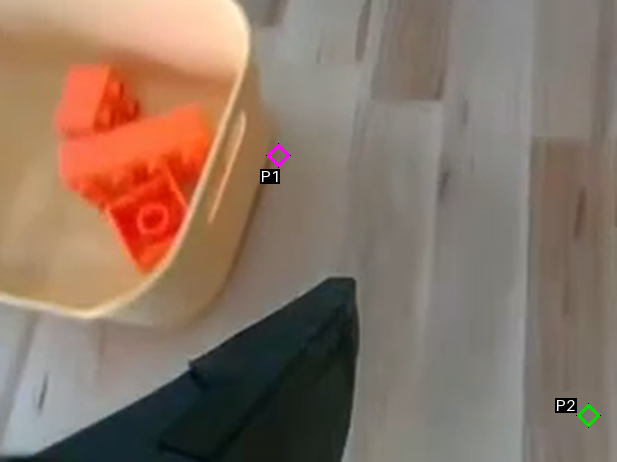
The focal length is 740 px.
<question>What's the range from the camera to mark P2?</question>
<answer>~30 centimeters.</answer>
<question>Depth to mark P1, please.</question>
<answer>~38 centimeters.</answer>
